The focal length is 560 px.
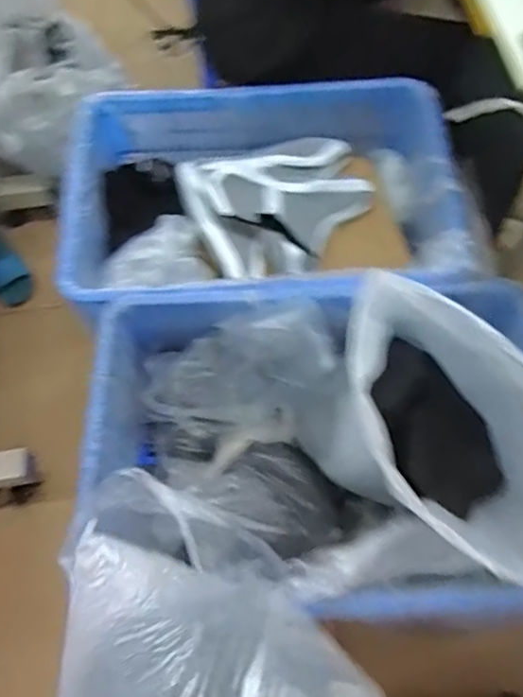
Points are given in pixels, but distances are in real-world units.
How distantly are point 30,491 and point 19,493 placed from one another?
2.6 cm

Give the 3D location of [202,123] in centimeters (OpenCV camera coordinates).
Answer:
(-10.9, -42.7, 106.8)

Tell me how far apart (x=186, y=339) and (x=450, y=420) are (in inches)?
16.23

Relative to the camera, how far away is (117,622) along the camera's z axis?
27.4 cm

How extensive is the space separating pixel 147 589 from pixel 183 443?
0.57 m

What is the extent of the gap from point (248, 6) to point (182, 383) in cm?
65.5

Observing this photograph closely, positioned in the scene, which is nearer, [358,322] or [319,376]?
[358,322]

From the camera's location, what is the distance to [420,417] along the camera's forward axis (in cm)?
75.8

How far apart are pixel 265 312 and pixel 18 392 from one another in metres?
1.00

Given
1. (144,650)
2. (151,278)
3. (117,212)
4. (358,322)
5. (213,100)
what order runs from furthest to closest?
(117,212)
(213,100)
(151,278)
(358,322)
(144,650)

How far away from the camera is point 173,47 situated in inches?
46.20

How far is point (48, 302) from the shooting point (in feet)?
5.39

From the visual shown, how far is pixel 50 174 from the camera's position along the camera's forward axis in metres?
1.56

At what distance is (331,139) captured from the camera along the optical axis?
3.559 ft

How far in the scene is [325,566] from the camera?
0.62 meters

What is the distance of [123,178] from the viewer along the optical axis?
3.583 feet

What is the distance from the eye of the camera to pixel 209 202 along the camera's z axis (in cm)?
96.0

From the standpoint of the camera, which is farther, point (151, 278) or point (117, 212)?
point (117, 212)

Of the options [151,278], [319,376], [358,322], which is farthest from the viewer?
[151,278]

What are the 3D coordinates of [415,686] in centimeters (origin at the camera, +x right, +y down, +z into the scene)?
(38.0, 82.9, 135.3)

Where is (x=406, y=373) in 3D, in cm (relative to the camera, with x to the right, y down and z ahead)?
(20.9, 3.5, 79.1)

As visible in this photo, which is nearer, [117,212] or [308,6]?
[308,6]

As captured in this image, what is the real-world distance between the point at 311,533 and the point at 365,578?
4.93 inches
